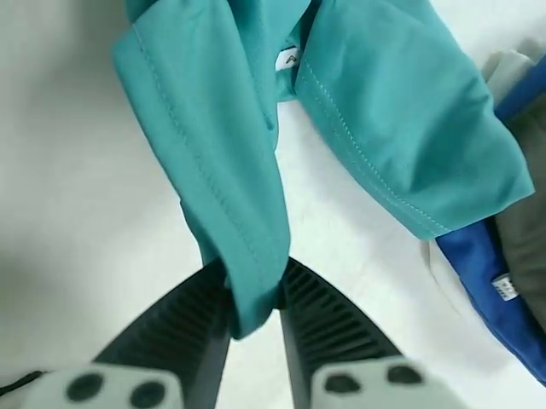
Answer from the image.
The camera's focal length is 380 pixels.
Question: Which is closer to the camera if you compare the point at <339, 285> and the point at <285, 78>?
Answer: The point at <285, 78> is nearer the lens.

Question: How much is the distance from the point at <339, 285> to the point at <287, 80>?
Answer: I get 4.5 inches.

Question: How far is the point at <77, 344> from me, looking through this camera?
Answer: I'd say 7.6 inches.

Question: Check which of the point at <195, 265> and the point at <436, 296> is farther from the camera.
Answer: The point at <436, 296>, I'd say.

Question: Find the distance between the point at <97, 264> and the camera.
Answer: Estimated at 7.4 inches.

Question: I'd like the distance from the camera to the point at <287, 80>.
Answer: 7.4 inches or so.

